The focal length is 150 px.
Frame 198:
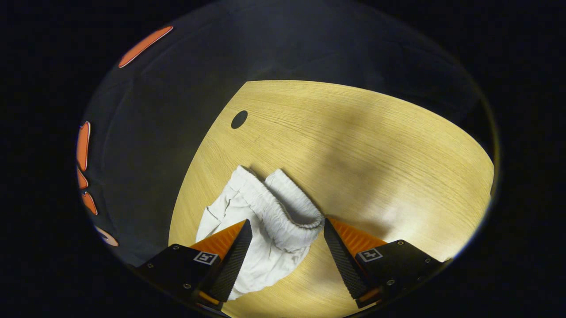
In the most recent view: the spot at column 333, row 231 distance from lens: 4 inches
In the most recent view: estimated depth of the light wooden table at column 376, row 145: 6 inches
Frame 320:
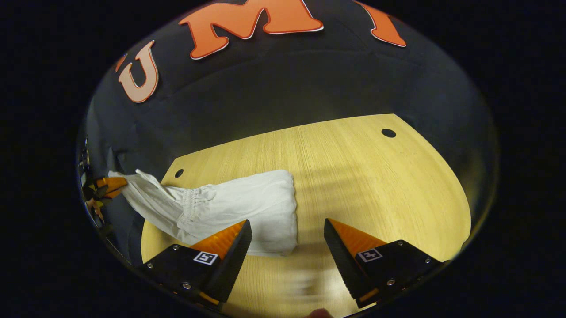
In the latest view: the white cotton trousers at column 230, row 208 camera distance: 11 inches
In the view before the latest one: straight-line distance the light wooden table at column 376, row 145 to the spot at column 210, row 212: 12 inches
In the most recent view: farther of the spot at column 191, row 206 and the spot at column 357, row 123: The spot at column 357, row 123
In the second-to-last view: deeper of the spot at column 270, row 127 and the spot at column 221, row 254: The spot at column 270, row 127
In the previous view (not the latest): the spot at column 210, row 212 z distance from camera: 9 inches
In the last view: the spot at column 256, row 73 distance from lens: 12 inches
